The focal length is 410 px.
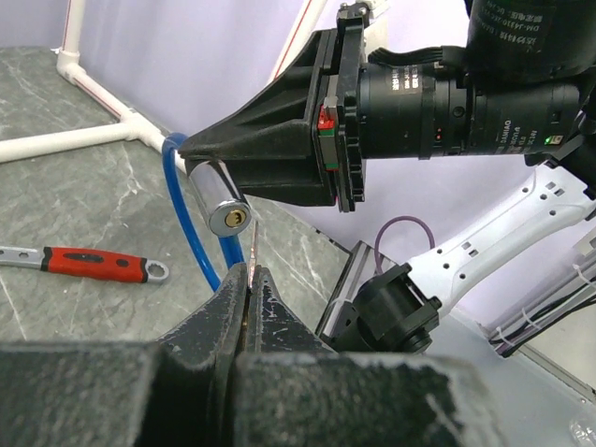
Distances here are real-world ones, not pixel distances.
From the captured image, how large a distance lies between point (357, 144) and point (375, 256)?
48.9cm

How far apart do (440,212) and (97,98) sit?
0.61m

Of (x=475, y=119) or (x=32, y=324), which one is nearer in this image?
(x=475, y=119)

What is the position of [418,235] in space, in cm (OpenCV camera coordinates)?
(21.0, 2.1, 72.4)

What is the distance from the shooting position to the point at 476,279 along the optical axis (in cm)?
42.8

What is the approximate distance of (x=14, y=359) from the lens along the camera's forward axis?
0.03m

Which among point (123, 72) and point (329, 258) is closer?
point (329, 258)

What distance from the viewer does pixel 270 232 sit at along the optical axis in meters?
0.65

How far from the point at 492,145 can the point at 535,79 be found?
38 mm

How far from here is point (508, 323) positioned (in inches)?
28.22

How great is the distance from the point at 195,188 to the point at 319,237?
1.662 ft

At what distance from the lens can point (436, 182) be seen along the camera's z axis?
672 mm

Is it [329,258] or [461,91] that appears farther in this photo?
[329,258]

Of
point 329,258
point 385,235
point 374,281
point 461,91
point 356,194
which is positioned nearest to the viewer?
point 461,91

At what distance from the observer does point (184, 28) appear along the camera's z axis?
699 millimetres

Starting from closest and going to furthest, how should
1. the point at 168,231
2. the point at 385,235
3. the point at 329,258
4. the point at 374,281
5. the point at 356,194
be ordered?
1. the point at 356,194
2. the point at 374,281
3. the point at 168,231
4. the point at 329,258
5. the point at 385,235

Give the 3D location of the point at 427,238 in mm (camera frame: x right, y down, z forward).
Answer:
(224, 27, 720)

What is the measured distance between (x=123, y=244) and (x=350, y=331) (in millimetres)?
294

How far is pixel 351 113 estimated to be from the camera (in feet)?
0.67

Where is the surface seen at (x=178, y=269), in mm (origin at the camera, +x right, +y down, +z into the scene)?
(-149, 58, 493)

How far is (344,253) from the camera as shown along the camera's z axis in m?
0.71

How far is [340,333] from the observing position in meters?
0.54

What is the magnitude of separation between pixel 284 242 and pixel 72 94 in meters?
0.44
